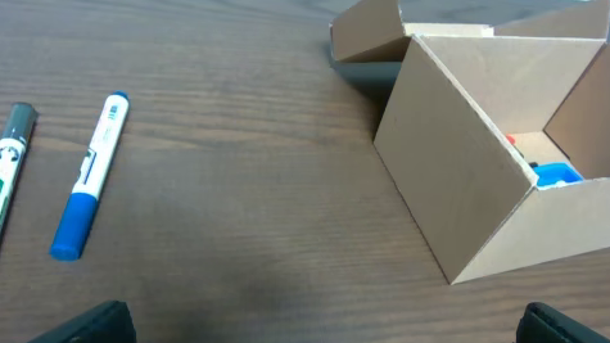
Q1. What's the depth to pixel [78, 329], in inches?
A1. 3.1 inches

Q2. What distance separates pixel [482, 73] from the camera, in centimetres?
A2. 33.5 centimetres

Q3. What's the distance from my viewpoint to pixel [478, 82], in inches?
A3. 13.4 inches

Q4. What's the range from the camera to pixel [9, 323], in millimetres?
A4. 207 millimetres

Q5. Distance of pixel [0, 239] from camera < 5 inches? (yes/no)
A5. no

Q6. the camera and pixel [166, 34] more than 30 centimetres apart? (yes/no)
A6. yes

